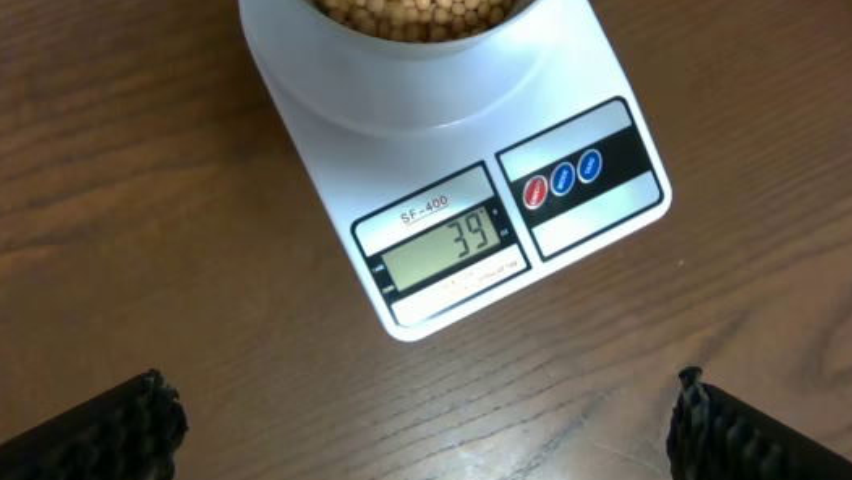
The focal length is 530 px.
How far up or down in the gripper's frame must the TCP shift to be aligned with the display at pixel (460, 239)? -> 3.9cm down
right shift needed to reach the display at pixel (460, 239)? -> yep
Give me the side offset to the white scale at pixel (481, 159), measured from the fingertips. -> 2.4cm right
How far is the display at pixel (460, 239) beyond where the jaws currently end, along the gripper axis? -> 14.3cm
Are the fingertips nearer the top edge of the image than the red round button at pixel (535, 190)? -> nope
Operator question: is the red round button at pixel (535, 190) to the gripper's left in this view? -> nope
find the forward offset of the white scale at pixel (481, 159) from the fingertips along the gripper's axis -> 15.8cm
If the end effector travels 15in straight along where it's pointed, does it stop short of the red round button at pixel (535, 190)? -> nope
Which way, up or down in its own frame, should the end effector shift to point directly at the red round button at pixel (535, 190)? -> down
